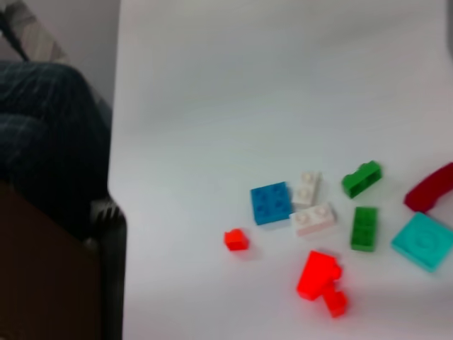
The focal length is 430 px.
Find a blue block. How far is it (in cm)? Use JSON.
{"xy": [423, 241], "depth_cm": 29.3}
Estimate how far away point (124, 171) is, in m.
0.445
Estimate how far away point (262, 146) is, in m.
0.401
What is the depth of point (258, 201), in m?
0.355
